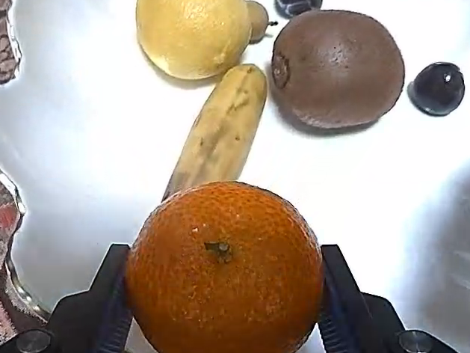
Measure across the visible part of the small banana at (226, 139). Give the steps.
Actual size: about 2.5 cm
Endpoints: (192, 125), (249, 149)
Size in the image = sqrt((249 - 192)^2 + (149 - 125)^2) = 62 px
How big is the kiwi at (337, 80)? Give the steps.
Actual size: about 5.5 cm
Endpoints: (337, 10), (337, 131)
Size in the image = 131 - 10 = 121 px
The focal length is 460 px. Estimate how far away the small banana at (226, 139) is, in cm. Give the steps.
Depth = focal length * actual size / size in the image = 460 * 2.5 / 62 = 18.5 cm
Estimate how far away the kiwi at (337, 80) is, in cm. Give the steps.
Depth = focal length * actual size / size in the image = 460 * 5.5 / 121 = 20.9 cm
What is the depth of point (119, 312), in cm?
9.4
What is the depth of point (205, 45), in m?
0.205
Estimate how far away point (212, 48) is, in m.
0.206
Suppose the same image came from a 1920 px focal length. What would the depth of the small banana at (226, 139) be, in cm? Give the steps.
Depth = focal length * actual size / size in the image = 1920 * 2.5 / 62 = 77.4 cm
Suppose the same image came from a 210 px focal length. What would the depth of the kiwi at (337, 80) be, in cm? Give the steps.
Depth = focal length * actual size / size in the image = 210 * 5.5 / 121 = 9.5 cm
